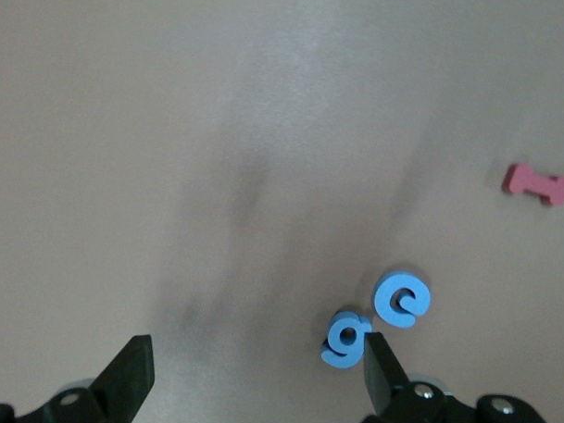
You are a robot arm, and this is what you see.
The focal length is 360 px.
**In this picture, how far from the camera is point (441, 189)?**
~8.1 inches

**What's the difference between how far point (337, 408) is and how far point (379, 34) is from the camera?**
~1.3 inches

**Depth of point (305, 222) from the viewer?**
~8.3 inches

